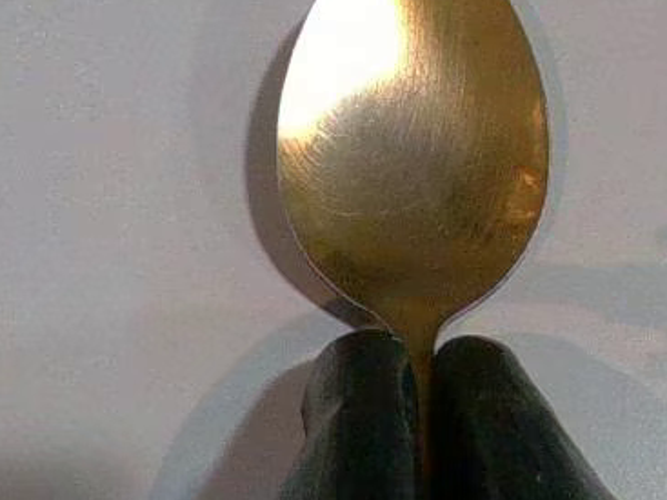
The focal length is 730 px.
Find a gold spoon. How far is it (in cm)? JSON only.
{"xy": [411, 126], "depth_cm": 10.6}
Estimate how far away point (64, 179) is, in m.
0.113
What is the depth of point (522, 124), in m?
0.108
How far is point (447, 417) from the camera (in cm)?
8.0
